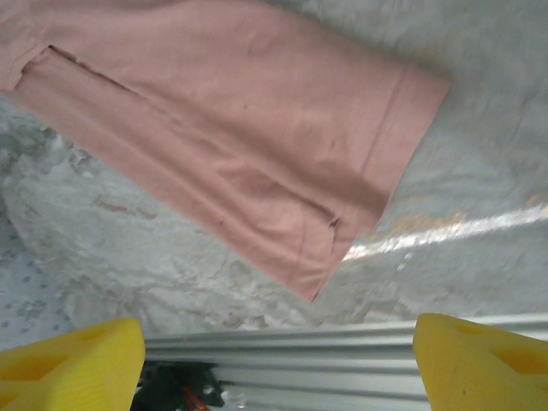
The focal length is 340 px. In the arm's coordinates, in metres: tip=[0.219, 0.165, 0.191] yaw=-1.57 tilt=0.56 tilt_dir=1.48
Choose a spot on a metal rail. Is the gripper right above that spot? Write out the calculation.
Metal rail: at (358, 367)
Going straight down, the gripper lands at: (410, 171)
Error right in the picture ≈ -0.023 m
Error up in the picture ≈ -0.206 m
Picture right, in the arm's axes = (cos(yaw), sin(yaw)) = (cos(-1.57), sin(-1.57)) = (0.001, -1.000)
Picture up, in the arm's axes = (-sin(yaw), cos(yaw)) = (1.000, 0.001)
Move = error right · picture right + error up · picture up = -0.023 · (0.001, -1.000) + (-0.206) · (1.000, 0.001) = (-0.206, 0.023) m
New position = tip + move = (0.219, 0.165) + (-0.206, 0.023) = (0.013, 0.188) m
Length of the move = √((-0.206)² + 0.023²) = 0.207 m
Lined up (within 0.02 m)? 0.207 ≥ 0.02, so no
